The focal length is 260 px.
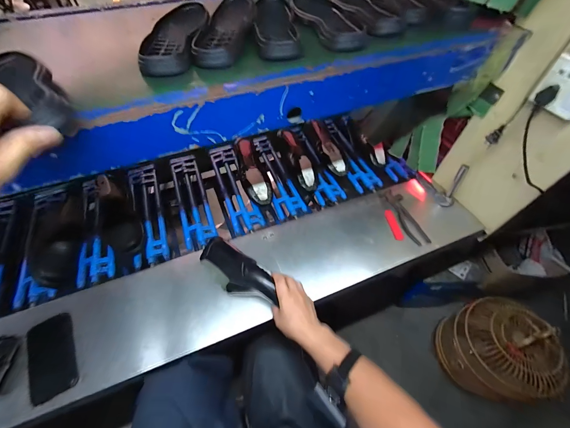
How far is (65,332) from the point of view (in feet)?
1.847

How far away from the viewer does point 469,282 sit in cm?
121.1

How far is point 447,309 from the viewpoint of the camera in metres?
1.285

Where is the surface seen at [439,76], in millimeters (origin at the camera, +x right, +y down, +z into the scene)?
(306, -271, 508)

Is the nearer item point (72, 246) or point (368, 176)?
point (72, 246)

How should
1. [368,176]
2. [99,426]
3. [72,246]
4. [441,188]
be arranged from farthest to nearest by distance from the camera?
[99,426], [368,176], [441,188], [72,246]

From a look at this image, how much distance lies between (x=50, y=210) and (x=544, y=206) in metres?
1.943

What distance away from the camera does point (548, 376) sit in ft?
3.086

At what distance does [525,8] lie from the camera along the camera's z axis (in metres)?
0.498

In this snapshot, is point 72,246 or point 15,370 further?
point 72,246

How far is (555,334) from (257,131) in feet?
3.940

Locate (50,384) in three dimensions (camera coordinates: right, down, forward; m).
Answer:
(-0.469, 0.342, 0.513)

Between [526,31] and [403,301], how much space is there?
115.7 cm

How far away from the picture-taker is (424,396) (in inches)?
50.16

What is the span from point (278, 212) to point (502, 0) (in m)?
0.691

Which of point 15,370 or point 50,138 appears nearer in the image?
point 50,138

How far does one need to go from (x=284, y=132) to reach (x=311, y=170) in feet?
0.571

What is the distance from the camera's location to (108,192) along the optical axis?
0.737 meters

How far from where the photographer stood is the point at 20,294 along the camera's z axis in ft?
2.164

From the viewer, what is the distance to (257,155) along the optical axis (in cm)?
97.1

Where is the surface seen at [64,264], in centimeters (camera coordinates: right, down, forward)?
(-59.8, 13.6, 69.7)

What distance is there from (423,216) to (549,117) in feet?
1.469

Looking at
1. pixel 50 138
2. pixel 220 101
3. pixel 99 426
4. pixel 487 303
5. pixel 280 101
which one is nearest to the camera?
pixel 50 138
